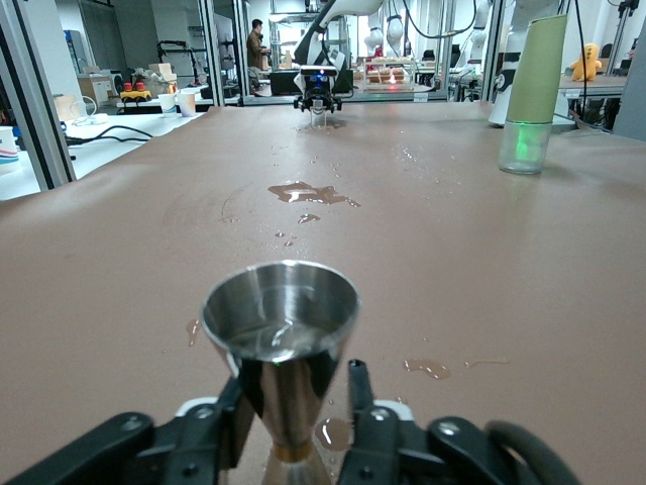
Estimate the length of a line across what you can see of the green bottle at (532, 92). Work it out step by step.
True span ≈ 6.8 cm
Endpoints: (512, 89), (556, 97)
Span in the image = √((556 − 512)² + (97 − 89)²) = 45 px
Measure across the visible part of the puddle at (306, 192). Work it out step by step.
True span ≈ 11.9 cm
Endpoints: (268, 190), (343, 195)
Span in the image = √((343 − 268)² + (195 − 190)²) = 75 px
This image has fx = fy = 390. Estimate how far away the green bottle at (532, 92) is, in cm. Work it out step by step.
Depth = focal length × true span / span in the image = 390 × 6.8 / 45 = 58.9 cm
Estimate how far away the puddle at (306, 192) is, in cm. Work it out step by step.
Depth = focal length × true span / span in the image = 390 × 11.9 / 75 = 61.9 cm
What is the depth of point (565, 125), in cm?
105.1
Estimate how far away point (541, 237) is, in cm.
43.1
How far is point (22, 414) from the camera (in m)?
0.23
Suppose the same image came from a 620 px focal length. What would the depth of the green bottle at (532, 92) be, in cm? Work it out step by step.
Depth = focal length × true span / span in the image = 620 × 6.8 / 45 = 93.7 cm
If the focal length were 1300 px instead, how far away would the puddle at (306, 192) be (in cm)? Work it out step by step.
Depth = focal length × true span / span in the image = 1300 × 11.9 / 75 = 206.3 cm
